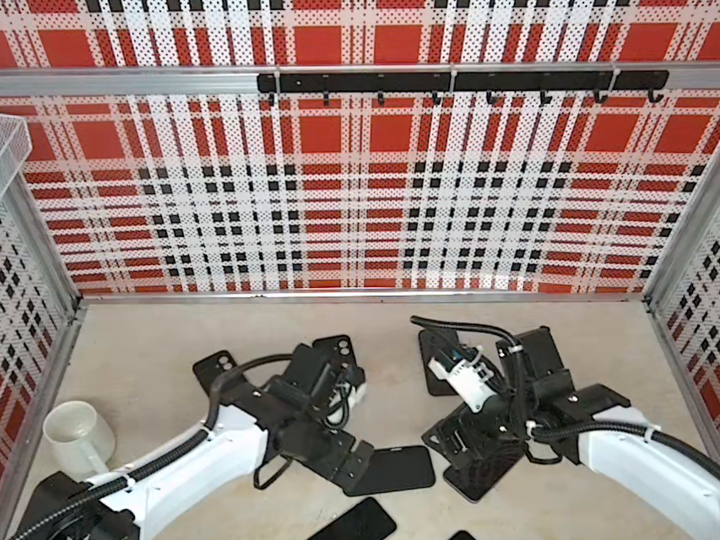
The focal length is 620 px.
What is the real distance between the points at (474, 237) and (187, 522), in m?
0.737
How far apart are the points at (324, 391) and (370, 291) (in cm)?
59.4
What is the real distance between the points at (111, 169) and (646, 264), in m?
1.015
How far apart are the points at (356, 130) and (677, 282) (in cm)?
68.9
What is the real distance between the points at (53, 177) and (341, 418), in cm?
68.4
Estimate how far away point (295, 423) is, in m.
0.654
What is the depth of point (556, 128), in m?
1.009
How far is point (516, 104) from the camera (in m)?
0.969
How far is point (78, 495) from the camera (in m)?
0.468
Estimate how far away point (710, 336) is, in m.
1.108
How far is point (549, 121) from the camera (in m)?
0.993
